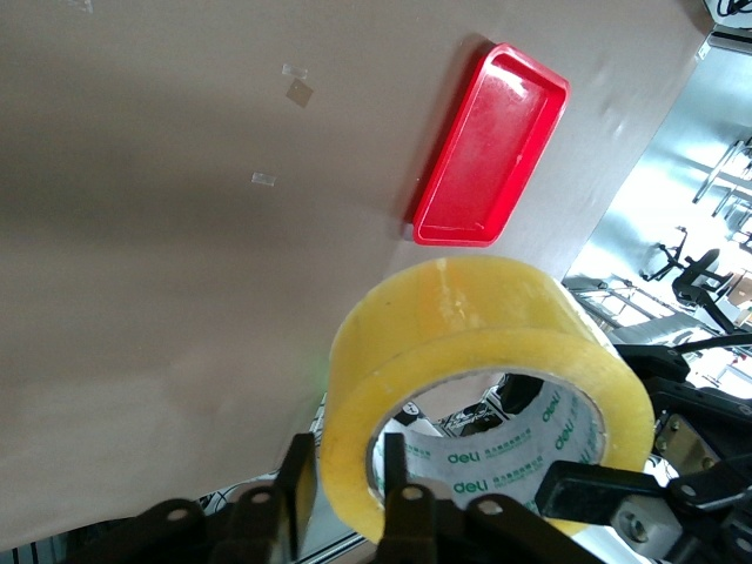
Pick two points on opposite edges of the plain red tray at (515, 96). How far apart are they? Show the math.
Physical size: about 34.2 cm
Edge pixels: (449, 245), (533, 60)
Size in the image = sqrt((533 - 449)^2 + (245 - 60)^2) = 203 px
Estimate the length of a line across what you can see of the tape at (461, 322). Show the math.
Physical size: about 8.9 cm
Edge pixels: (326, 415), (619, 358)
Size in the image = sqrt((619 - 326)^2 + (415 - 358)^2) = 298 px
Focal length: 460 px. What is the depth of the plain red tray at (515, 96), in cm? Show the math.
Distance from the camera = focal length * physical size / size in the image = 460 * 34.2 / 203 = 77.5 cm
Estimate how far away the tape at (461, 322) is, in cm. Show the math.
Distance from the camera = focal length * physical size / size in the image = 460 * 8.9 / 298 = 13.7 cm
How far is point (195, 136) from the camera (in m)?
0.492
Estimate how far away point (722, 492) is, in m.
0.166
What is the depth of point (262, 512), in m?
0.111
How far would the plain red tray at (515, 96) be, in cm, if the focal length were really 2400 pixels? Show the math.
Distance from the camera = focal length * physical size / size in the image = 2400 * 34.2 / 203 = 404.3 cm
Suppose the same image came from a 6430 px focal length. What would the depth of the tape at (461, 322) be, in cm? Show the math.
Distance from the camera = focal length * physical size / size in the image = 6430 * 8.9 / 298 = 192.0 cm
